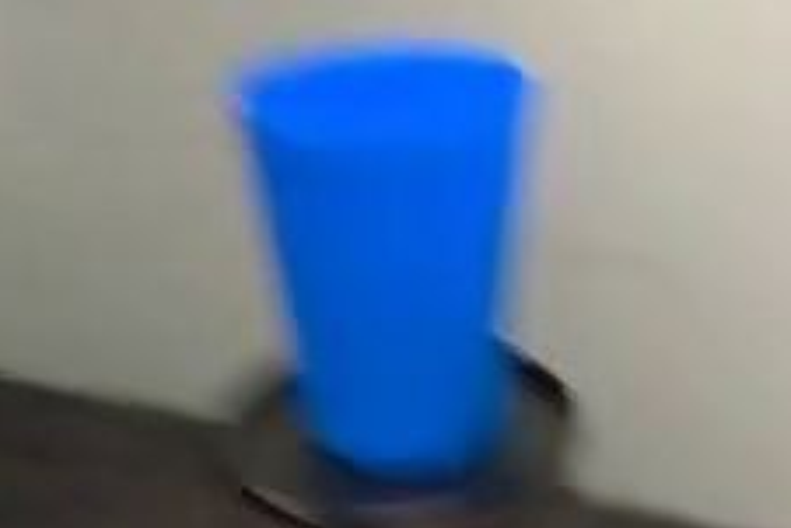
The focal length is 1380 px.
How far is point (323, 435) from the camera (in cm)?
31.4
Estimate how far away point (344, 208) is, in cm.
27.6
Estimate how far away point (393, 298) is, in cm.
28.5
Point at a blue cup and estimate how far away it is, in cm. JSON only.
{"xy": [376, 312], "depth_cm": 28.7}
